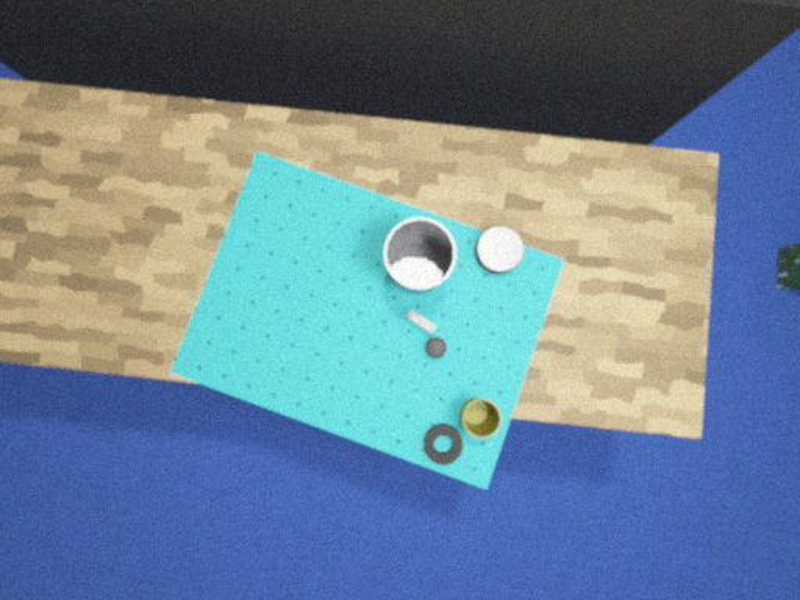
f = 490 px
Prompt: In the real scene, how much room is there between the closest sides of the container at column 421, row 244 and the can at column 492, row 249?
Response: 57 mm

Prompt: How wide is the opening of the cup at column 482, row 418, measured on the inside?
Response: 58 mm

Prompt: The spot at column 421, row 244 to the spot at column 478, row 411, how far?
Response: 319 mm

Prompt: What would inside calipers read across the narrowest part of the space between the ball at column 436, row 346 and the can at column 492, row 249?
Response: 146 mm

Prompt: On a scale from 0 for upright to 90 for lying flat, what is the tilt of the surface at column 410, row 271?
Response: 90 degrees

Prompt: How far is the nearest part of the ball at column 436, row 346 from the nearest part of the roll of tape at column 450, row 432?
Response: 115 mm

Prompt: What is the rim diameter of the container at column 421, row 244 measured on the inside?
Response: 102 mm

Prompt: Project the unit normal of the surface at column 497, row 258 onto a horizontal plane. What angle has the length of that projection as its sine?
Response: 0 degrees

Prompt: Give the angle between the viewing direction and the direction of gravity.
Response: 4 degrees

